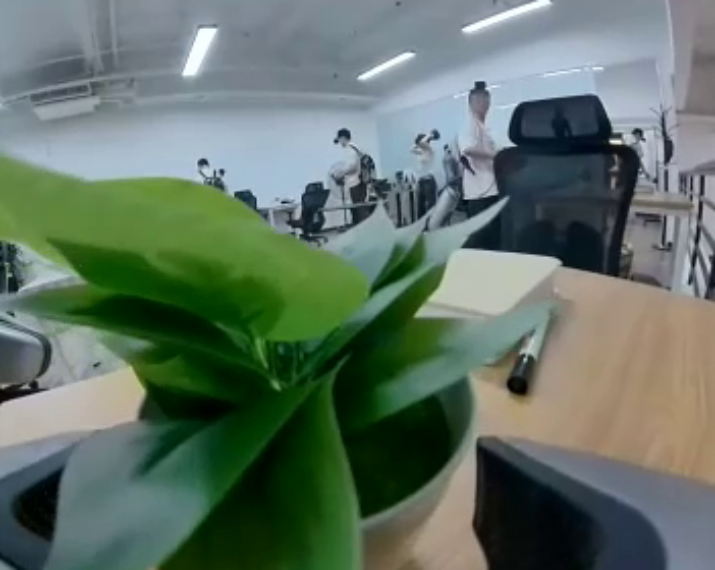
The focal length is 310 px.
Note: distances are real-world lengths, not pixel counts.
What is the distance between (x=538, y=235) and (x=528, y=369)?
1041 mm

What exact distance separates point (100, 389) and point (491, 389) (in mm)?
375

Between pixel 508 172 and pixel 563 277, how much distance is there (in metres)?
0.830

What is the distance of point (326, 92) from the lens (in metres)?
5.345

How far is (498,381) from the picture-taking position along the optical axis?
0.243 meters

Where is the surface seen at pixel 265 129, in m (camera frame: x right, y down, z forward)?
(-1.590, -2.911, 5.128)

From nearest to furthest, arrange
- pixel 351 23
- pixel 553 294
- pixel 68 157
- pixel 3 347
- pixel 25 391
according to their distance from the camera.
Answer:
pixel 3 347
pixel 553 294
pixel 25 391
pixel 68 157
pixel 351 23

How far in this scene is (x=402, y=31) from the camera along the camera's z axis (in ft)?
15.050

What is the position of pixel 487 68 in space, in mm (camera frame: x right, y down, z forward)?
(2218, -3399, 4316)

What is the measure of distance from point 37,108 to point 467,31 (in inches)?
236.51

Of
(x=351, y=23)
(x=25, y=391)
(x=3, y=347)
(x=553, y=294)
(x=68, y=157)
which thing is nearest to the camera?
(x=3, y=347)

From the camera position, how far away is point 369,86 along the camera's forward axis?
18.922 ft

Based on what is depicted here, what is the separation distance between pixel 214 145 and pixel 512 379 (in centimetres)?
567.7

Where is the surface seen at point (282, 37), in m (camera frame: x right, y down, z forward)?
(-1.053, -4.163, 4.217)

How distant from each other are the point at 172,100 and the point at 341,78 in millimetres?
3276

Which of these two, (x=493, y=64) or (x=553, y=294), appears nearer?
(x=553, y=294)

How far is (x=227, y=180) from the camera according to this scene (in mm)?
4910

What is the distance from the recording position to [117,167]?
12.273ft

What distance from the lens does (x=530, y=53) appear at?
382.5 cm

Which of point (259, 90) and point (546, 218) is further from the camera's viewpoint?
point (259, 90)

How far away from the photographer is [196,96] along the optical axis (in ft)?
13.344

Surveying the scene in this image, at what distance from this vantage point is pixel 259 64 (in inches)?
179.37

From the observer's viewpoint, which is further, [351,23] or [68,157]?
[351,23]
